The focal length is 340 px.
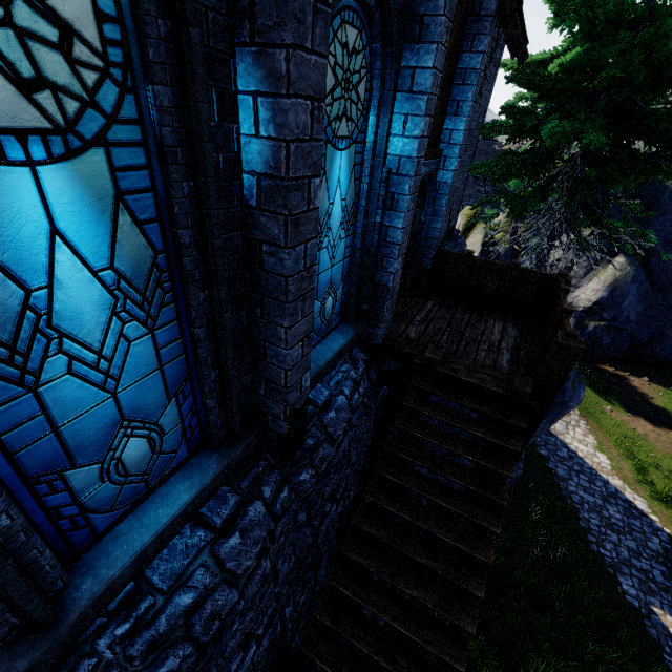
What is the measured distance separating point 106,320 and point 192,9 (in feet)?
5.66

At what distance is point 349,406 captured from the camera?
533cm

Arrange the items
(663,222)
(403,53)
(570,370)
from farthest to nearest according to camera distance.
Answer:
1. (663,222)
2. (570,370)
3. (403,53)

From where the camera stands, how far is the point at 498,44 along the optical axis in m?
8.91

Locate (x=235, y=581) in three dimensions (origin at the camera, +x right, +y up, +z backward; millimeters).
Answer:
(-1024, -2503, -3430)

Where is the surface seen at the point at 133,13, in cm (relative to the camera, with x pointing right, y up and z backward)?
(-99, 158, -165)

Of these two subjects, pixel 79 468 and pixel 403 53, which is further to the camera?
pixel 403 53

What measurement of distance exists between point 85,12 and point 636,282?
2727 cm

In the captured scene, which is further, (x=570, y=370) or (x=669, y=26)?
(x=669, y=26)

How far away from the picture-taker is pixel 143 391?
2.43 meters

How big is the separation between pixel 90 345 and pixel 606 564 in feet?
51.5

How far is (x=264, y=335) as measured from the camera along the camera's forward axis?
320 centimetres

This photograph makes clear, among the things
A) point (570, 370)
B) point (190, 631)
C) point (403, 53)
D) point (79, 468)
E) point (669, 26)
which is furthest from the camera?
point (669, 26)

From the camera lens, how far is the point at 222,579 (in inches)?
128

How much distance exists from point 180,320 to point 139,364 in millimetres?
417

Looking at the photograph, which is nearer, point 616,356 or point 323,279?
point 323,279

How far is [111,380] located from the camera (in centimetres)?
218

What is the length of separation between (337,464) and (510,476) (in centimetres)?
249

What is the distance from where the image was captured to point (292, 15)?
1.90 metres

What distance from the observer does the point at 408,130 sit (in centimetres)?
451

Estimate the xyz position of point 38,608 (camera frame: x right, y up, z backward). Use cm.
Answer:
(-180, -165, -203)

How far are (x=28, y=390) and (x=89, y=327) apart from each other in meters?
0.43

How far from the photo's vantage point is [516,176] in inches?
393
